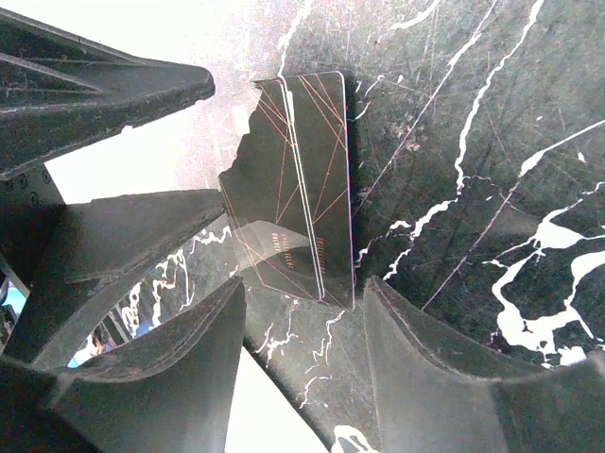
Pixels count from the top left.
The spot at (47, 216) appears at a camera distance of 18.4cm.
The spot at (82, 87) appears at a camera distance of 13.5cm.
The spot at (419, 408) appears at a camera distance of 7.4cm.
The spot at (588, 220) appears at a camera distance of 9.6cm.
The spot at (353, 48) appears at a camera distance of 12.9cm.
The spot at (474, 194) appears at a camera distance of 11.4cm.
